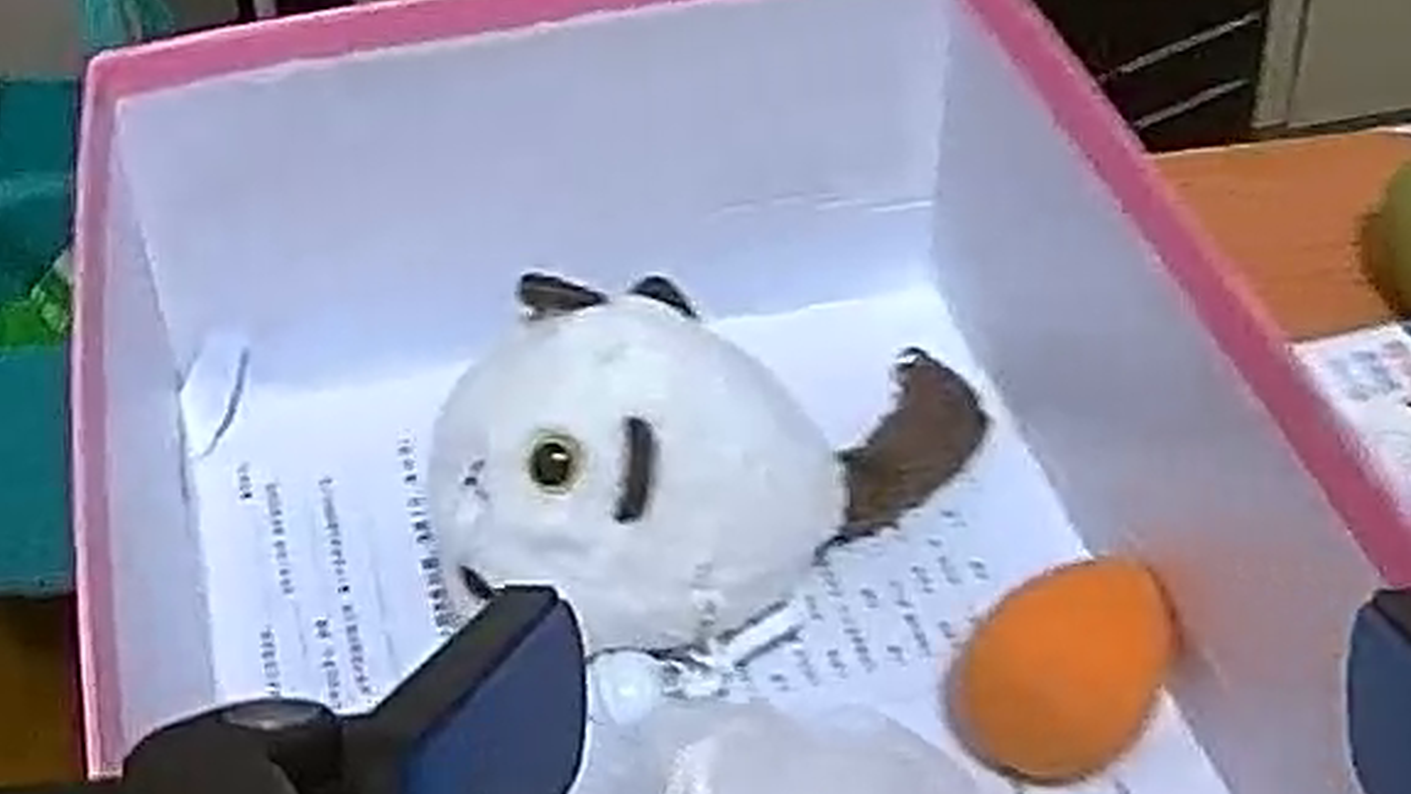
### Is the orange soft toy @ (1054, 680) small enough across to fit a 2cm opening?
Nope.

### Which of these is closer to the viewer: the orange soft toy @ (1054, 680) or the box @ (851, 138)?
The orange soft toy is closer.

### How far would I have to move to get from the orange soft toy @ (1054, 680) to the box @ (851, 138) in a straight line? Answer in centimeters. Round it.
They're about 15cm apart.

